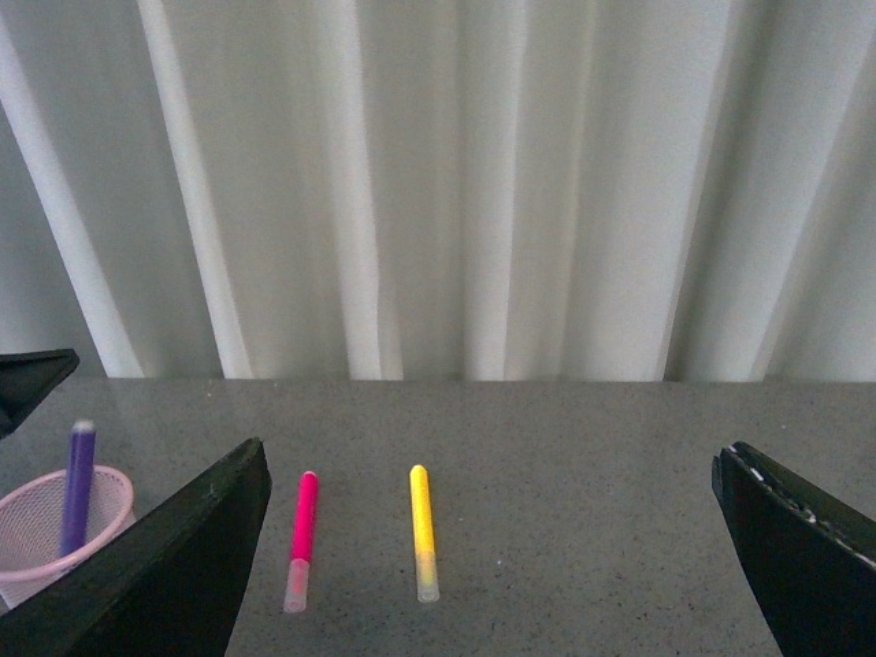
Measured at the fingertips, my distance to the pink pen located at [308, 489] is 0.410 m.
